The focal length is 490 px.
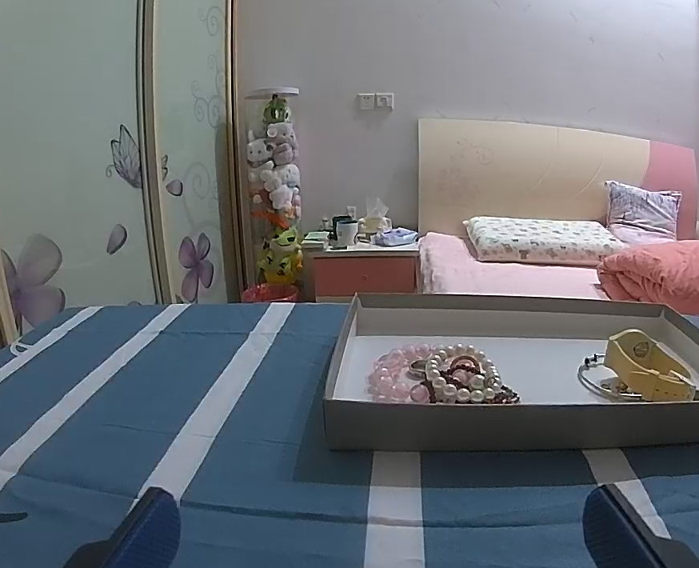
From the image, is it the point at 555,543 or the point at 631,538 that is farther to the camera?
the point at 555,543

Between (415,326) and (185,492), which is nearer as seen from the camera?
(185,492)

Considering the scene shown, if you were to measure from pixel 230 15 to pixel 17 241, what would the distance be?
1.711 metres

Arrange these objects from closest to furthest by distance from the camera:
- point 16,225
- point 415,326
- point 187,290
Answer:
1. point 415,326
2. point 16,225
3. point 187,290

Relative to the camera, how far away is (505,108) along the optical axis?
2.175m

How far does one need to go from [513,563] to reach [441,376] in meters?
0.167

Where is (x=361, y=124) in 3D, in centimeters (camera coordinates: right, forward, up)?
(5.0, 226.5, 76.4)

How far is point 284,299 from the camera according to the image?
2.085m

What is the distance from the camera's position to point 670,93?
2.038 m

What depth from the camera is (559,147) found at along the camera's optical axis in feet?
7.017

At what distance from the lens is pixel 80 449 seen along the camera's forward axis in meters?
0.285

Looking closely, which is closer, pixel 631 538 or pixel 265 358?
pixel 631 538

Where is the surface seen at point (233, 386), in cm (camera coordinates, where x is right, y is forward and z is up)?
(-9.0, 36.8, -7.8)

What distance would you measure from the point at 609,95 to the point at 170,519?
2.602m

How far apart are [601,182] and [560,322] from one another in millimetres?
2046

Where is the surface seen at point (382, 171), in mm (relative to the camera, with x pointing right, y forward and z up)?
(152, 2311, 540)

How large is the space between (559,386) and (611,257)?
1.388 meters

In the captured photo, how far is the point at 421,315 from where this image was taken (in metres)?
0.460

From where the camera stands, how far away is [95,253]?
1.243 m

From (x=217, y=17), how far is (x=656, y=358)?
227.5 centimetres

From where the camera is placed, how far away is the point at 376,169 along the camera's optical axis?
231.2cm

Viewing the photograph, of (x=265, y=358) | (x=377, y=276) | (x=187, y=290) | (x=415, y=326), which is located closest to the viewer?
(x=265, y=358)

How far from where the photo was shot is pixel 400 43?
214.7cm
